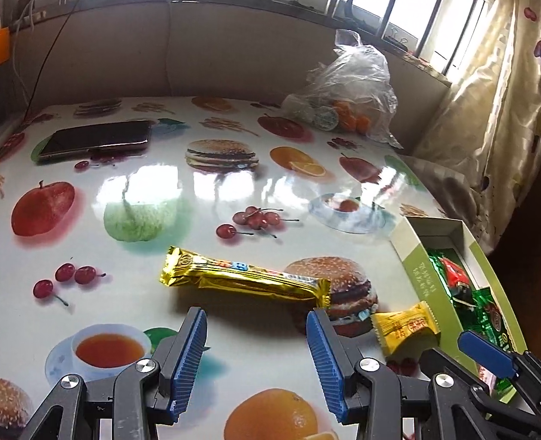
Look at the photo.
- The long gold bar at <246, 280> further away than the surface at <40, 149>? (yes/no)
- no
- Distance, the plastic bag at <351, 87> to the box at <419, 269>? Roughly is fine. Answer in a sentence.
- Taking depth into account, the plastic bag at <351, 87> and the box at <419, 269> are 335 millimeters apart.
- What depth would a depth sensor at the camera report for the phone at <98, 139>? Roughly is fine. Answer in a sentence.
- The distance between the lens and the phone at <98, 139> is 288 millimeters.
